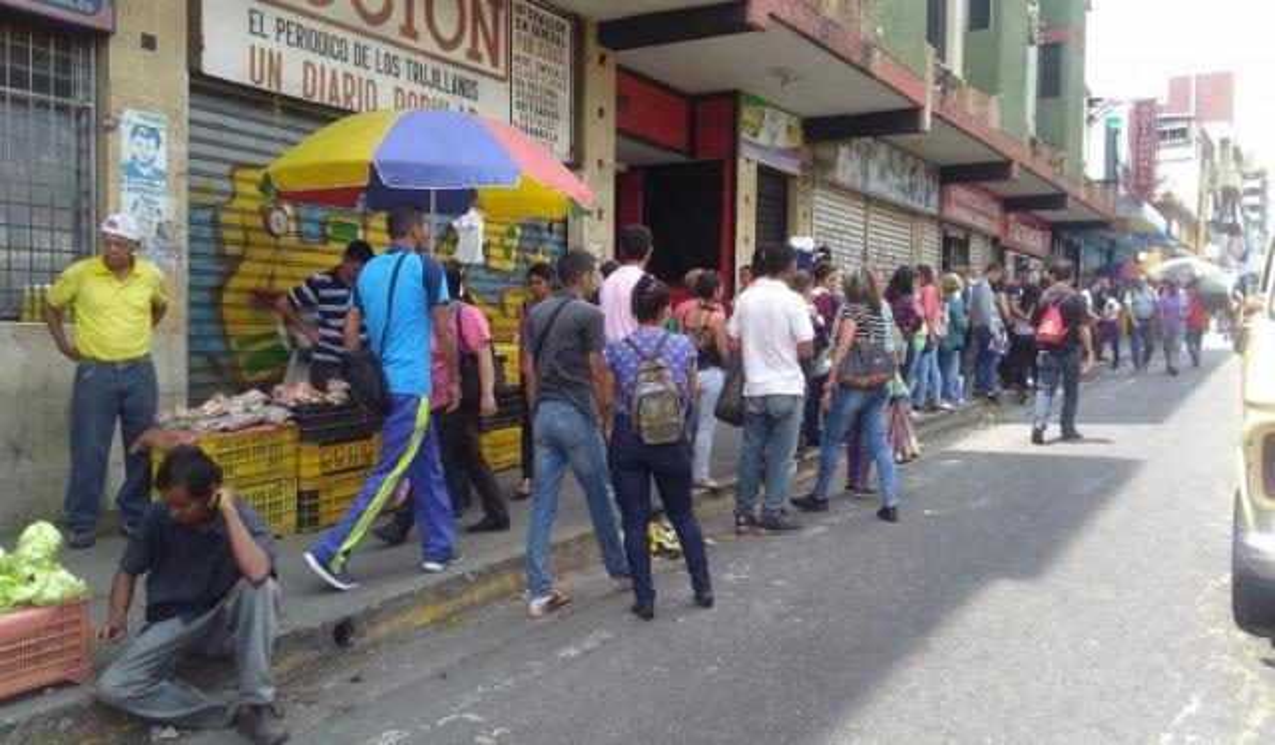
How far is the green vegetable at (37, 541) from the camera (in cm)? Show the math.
Opposite edges: (15, 542), (63, 542)
Physical size ≈ 16.7 cm
Apparent size = 63 − 15 = 48 px
Focal length ≈ 1050 px
Distance from the camera = focal length × physical size / apparent size = 1050 × 16.7 / 48 = 365.3 cm
